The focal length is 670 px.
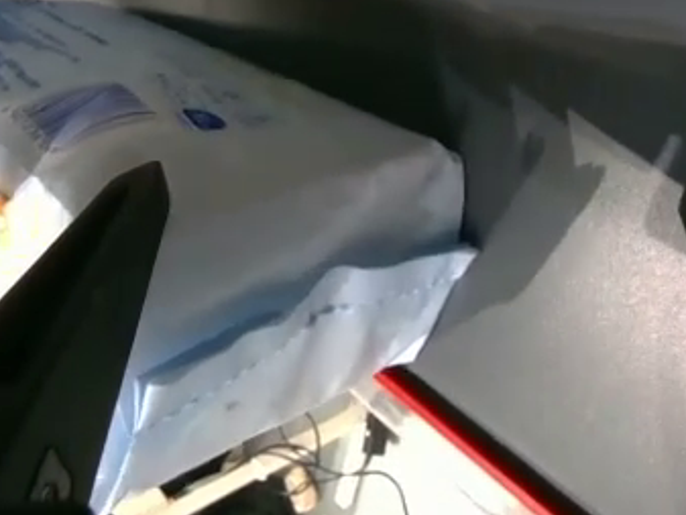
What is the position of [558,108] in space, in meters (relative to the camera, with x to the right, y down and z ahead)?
(0.051, -0.035, 0.156)

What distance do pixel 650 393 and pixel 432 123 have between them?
0.087m

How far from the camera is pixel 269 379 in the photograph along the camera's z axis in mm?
152

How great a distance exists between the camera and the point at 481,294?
0.185 metres

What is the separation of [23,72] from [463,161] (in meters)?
0.112

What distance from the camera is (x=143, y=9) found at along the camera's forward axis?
285 mm

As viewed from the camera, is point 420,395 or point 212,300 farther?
point 420,395

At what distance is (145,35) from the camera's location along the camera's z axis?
7.96 inches

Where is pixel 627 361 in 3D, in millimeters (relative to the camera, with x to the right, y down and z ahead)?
(67, 24, 158)

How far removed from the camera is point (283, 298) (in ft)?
0.470

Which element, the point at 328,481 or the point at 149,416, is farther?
the point at 328,481

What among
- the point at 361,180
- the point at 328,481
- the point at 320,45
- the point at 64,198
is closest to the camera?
the point at 64,198

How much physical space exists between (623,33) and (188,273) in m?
0.103

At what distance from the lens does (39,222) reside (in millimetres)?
126

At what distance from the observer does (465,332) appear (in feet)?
0.634

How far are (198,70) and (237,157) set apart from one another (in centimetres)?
4.7

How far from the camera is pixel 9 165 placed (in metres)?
0.136

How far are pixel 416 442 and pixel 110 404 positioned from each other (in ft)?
0.451

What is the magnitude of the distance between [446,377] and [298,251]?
8.2cm

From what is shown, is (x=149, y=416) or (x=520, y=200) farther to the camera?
(x=520, y=200)

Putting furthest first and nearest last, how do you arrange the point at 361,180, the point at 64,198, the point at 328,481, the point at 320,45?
the point at 328,481, the point at 320,45, the point at 361,180, the point at 64,198

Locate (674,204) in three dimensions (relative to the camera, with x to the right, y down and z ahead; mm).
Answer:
(71, -11, 142)

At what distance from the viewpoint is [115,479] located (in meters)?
0.133
